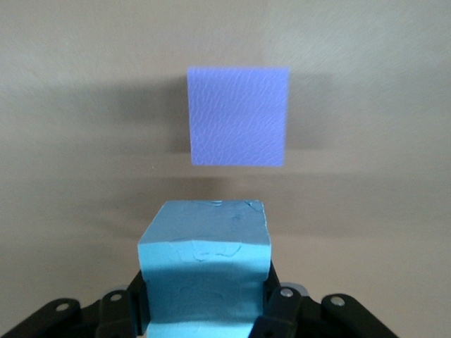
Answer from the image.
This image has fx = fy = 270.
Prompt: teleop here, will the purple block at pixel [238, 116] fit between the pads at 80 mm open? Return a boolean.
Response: True

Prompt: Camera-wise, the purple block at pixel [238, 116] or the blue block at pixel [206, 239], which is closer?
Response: The blue block is the nearer one.

